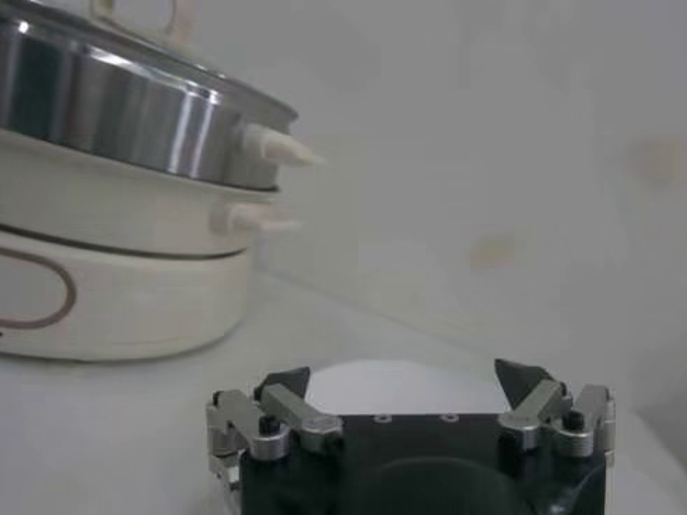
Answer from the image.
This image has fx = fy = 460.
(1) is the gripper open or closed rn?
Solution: Open, jaws wide apart
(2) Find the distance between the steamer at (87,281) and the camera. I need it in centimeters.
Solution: About 32 centimetres.
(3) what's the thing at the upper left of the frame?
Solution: It's a cream electric cooker or steamer with a stainless steel tier on top.
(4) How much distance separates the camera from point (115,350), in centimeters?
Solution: About 35 centimetres.
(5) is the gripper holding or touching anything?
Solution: It doesn't appear to be holding anything; the space between the fingers has no grasped object.
